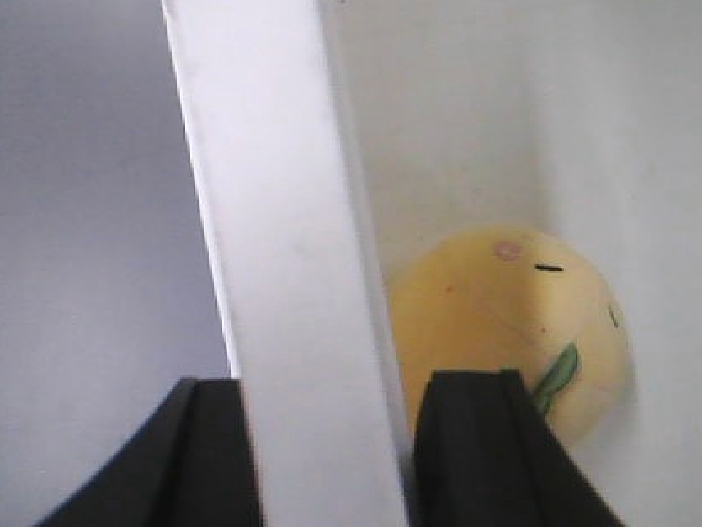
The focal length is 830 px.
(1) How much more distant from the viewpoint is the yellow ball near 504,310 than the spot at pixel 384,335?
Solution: 149 millimetres
